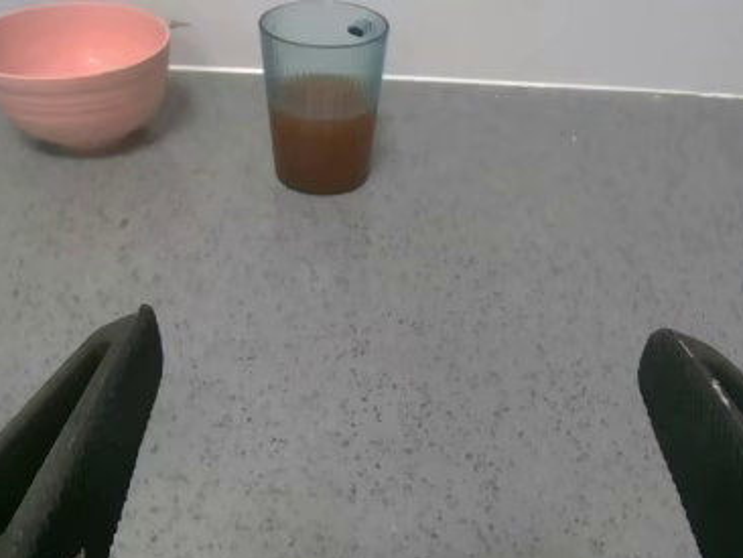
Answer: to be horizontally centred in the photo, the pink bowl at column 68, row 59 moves right.
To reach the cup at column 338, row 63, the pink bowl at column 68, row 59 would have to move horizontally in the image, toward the right.
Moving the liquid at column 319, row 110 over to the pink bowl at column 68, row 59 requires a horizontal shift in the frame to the left.
